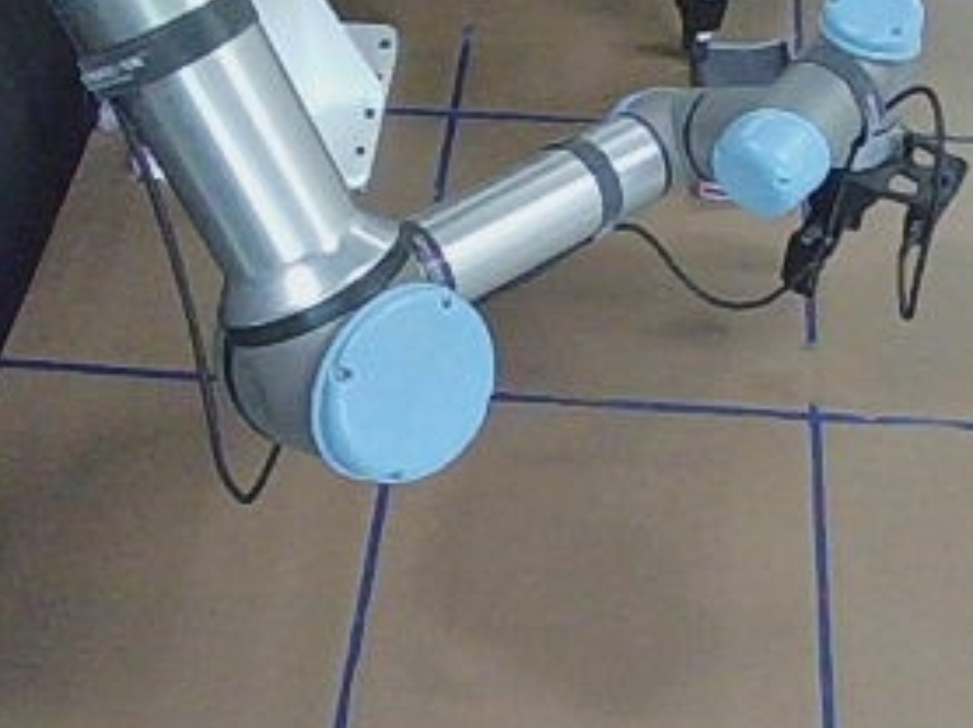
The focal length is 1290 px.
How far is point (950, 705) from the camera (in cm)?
106.8
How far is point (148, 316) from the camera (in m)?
1.293
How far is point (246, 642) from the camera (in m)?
1.099
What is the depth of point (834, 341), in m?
1.290
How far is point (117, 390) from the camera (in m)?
1.253
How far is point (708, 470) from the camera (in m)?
1.201
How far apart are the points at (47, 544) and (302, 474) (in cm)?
23.1
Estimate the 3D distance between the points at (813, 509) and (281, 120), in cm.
67.0
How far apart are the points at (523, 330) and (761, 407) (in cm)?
24.9
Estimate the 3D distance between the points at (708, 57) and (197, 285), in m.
0.642
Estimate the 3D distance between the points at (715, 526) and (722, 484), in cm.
4.5
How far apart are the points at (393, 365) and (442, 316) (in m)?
0.040
